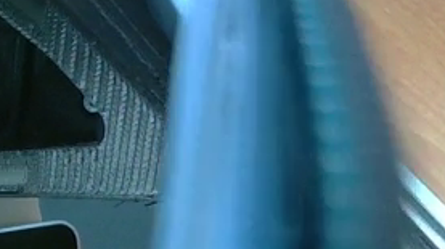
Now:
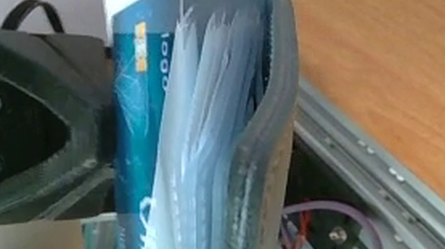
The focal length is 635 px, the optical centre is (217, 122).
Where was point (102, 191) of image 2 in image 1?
moved
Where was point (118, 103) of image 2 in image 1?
moved
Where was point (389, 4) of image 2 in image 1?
out of view
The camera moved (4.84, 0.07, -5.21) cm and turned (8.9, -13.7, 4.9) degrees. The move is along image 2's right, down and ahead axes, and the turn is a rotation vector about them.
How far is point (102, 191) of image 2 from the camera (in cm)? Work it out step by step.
In image 1: it moved, so can't triangulate
Depth by eye ~ 19.8 cm
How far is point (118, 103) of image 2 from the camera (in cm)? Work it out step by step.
In image 1: it moved, so can't triangulate
Depth by eye ~ 16.1 cm
